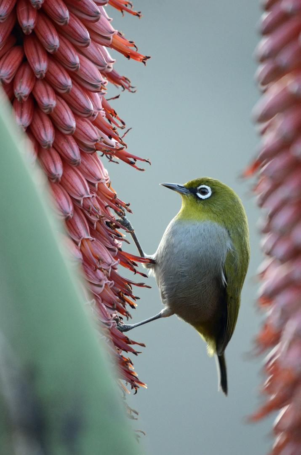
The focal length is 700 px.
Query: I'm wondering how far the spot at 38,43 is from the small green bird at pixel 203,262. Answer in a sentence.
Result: The small green bird at pixel 203,262 and the spot at 38,43 sit about 147 millimeters from each other.
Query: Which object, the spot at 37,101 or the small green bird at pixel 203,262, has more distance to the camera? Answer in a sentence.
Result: Of the two, the spot at 37,101 and the small green bird at pixel 203,262, the farther is the small green bird at pixel 203,262.
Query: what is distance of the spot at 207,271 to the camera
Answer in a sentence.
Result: From the viewpoint of this photo, the spot at 207,271 is 312 millimeters away.
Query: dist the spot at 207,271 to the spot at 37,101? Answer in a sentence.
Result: Going straight from the spot at 207,271 to the spot at 37,101 covers 145 millimeters.
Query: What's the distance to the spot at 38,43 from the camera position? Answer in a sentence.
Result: The depth of the spot at 38,43 is 191 millimeters.
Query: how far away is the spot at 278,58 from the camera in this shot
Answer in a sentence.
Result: From the viewpoint of this photo, the spot at 278,58 is 148 millimeters away.
